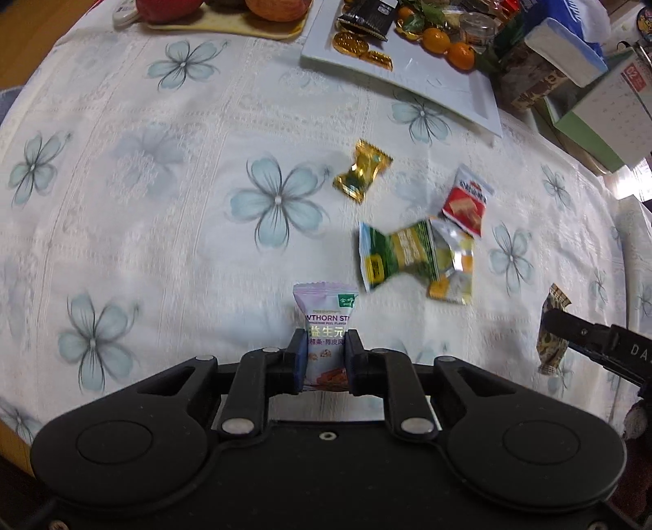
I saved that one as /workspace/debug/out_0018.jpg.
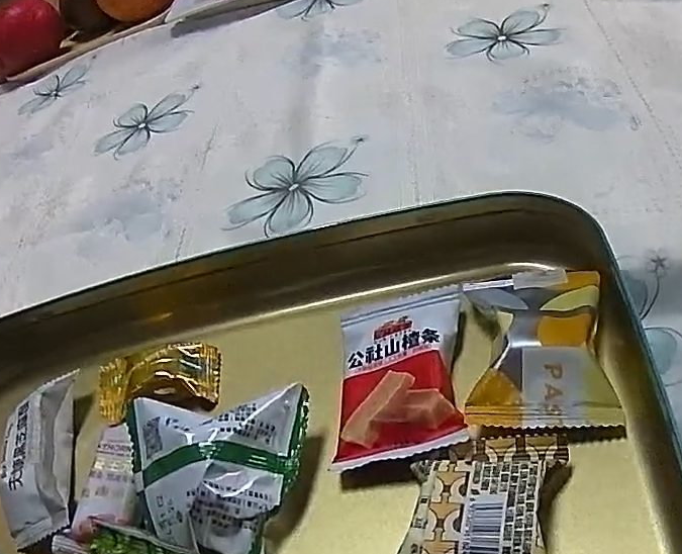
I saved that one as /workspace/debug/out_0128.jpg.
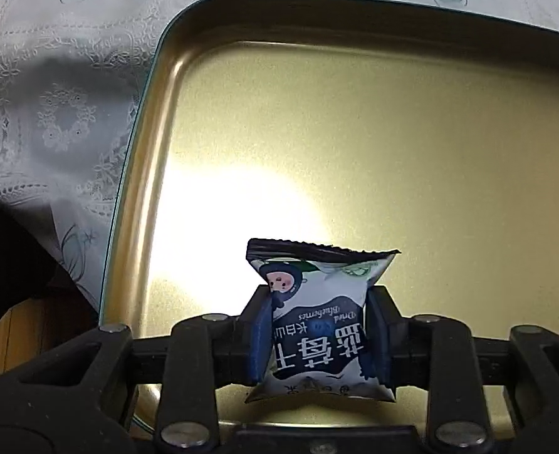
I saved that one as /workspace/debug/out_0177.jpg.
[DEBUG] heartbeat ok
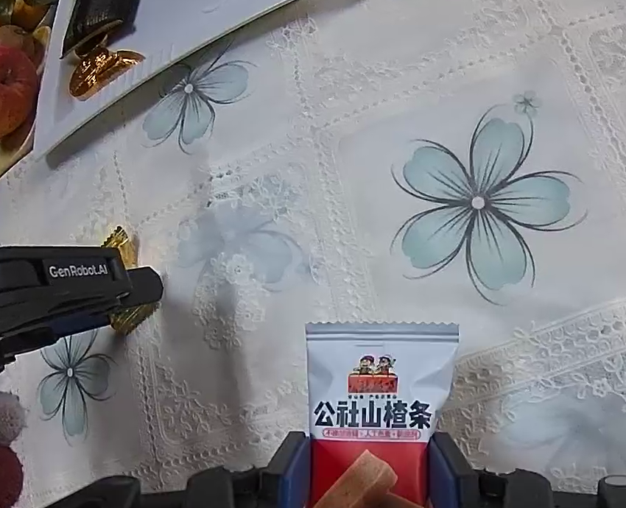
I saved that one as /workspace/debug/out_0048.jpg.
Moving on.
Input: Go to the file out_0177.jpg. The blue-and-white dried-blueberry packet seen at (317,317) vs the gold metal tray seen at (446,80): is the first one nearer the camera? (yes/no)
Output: yes
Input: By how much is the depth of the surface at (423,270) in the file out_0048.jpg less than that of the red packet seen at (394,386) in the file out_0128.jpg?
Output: 4.0 cm
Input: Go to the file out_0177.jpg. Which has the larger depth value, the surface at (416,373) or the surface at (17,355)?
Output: the surface at (17,355)
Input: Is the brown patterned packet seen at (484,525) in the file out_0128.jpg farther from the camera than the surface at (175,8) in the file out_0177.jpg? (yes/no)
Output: no
